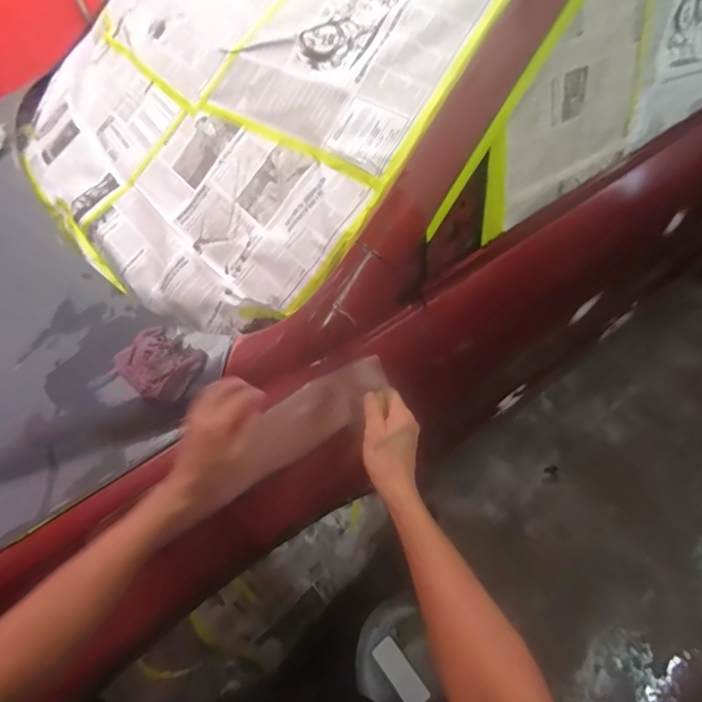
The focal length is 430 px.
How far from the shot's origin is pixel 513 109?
63.8 centimetres

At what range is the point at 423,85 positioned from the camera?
0.624m

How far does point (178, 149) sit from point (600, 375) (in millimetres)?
1827

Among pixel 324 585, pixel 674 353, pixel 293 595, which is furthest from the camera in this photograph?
pixel 674 353

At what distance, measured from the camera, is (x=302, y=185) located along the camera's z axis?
669mm

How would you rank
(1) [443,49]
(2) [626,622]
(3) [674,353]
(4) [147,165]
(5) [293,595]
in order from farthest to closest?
(3) [674,353] > (2) [626,622] > (5) [293,595] > (4) [147,165] > (1) [443,49]

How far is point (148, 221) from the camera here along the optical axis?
78.8 centimetres

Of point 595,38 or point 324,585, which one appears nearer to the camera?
point 595,38

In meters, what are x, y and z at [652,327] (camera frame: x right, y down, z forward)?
(1.235, -0.095, 1.775)

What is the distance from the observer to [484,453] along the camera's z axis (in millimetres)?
1558

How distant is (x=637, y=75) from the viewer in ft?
2.402

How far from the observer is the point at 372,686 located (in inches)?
42.68

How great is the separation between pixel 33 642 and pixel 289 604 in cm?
63.8

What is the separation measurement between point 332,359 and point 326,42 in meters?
0.501

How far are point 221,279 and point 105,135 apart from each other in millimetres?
490

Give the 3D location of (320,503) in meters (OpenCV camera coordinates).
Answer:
(-0.056, 0.279, 0.796)

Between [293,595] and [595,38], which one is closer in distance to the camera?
[595,38]

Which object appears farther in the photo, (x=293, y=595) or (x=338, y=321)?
(x=293, y=595)

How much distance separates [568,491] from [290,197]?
130.4 centimetres

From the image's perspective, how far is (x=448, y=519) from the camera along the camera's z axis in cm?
151.9

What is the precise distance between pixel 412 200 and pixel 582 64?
0.346 metres

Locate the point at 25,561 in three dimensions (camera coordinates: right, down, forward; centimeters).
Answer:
(-45.0, 29.1, 59.8)

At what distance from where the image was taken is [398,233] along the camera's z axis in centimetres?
63.1
